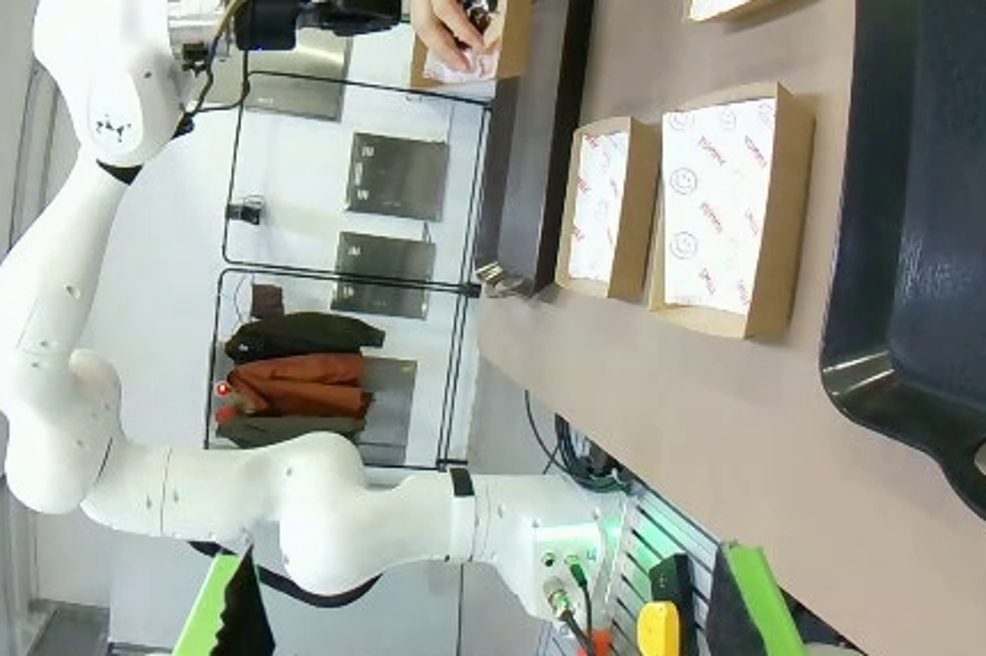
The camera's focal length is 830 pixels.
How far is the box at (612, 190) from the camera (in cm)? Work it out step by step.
True size ≈ 14.8 cm
Edge pixels: (598, 294), (622, 117)
Size in pixels = √((622 − 598)² + (294 − 117)²) = 179 px
Distance = focal length × true size / size in pixels = 830 × 14.8 / 179 = 68.6 cm
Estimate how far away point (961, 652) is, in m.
0.285
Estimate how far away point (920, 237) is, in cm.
33.5
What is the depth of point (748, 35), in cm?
50.6
